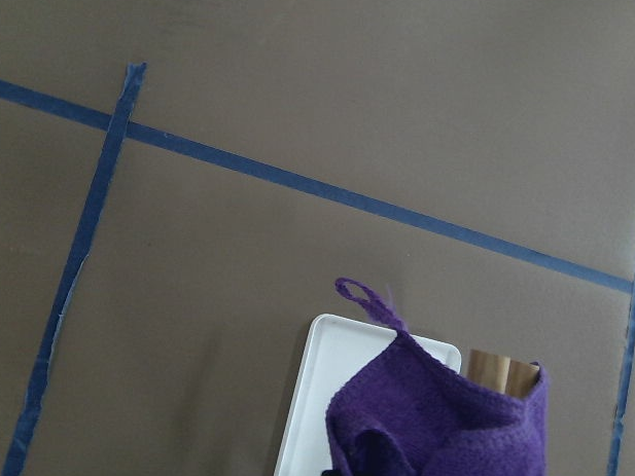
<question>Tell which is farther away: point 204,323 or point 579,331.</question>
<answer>point 579,331</answer>
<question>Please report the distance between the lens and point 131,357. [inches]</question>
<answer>around 10.7 inches</answer>
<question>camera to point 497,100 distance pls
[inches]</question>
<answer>around 14.2 inches</answer>
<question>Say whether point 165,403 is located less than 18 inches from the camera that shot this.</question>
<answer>yes</answer>
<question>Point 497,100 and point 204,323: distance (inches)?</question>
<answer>around 10.4 inches</answer>
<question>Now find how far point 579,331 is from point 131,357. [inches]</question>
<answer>around 12.6 inches</answer>
